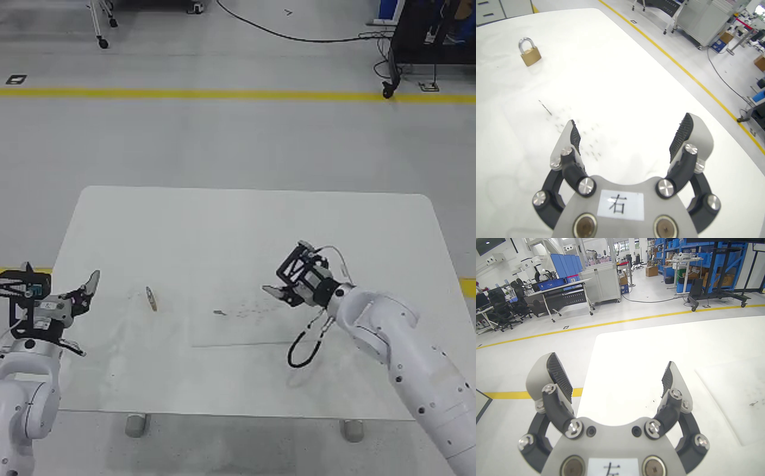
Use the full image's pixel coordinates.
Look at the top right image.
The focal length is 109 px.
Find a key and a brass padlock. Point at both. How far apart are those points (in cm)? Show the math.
Key: at (545, 107), depth: about 22.4 cm
Brass padlock: at (530, 53), depth: about 24.5 cm
Gap in the image plane: about 14.7 cm
Depth gap = 24.5 - 22.4 = 2.1 cm
Straight-line distance = sqrt(gap in the image plane^2 + depth gap^2) = sqrt(14.7^2 + 2.1^2) = 14.8 cm
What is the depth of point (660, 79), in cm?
35.6
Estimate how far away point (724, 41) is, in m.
2.597
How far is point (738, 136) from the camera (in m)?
1.414
